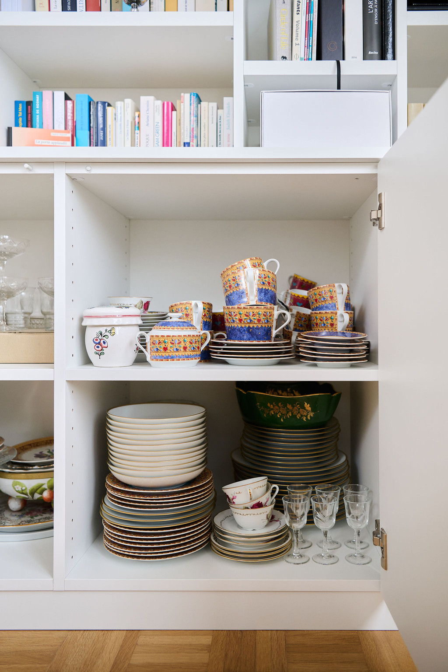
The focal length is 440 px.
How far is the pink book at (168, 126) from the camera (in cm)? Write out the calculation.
Endpoints: (168, 101), (168, 146)
True span ≈ 11.6 cm
Apparent span = 146 - 101 = 45 px
Depth = focal length × true span / apparent span = 440 × 11.6 / 45 = 113.4 cm
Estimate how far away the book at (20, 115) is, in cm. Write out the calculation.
Endpoints: (20, 100), (20, 127)
True span ≈ 6.9 cm
Apparent span = 127 - 100 = 27 px
Depth = focal length × true span / apparent span = 440 × 6.9 / 27 = 112.4 cm
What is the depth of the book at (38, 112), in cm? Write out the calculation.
Endpoints: (37, 91), (37, 128)
True span ≈ 9.3 cm
Apparent span = 128 - 91 = 37 px
Depth = focal length × true span / apparent span = 440 × 9.3 / 37 = 110.6 cm
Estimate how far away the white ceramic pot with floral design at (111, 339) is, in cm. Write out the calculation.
Endpoints: (111, 305), (111, 366)
True span ≈ 13.2 cm
Apparent span = 366 - 305 = 61 px
Depth = focal length × true span / apparent span = 440 × 13.2 / 61 = 95.2 cm
